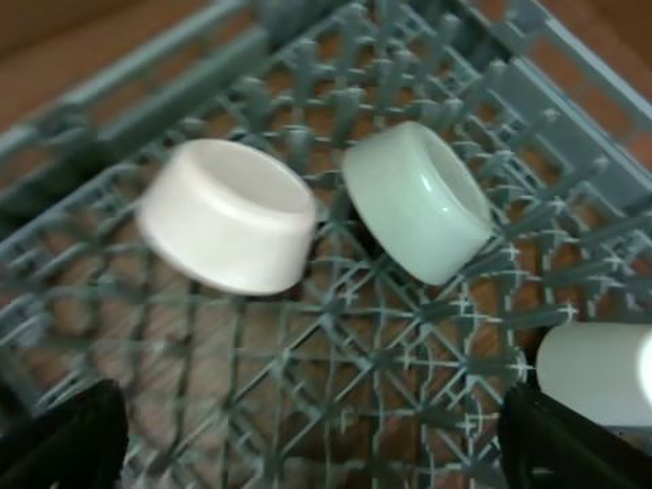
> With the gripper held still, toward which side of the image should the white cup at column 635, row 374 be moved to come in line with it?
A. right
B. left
B
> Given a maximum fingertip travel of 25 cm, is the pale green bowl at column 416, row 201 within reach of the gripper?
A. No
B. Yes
B
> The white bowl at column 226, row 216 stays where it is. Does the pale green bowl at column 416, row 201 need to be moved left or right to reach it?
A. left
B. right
A
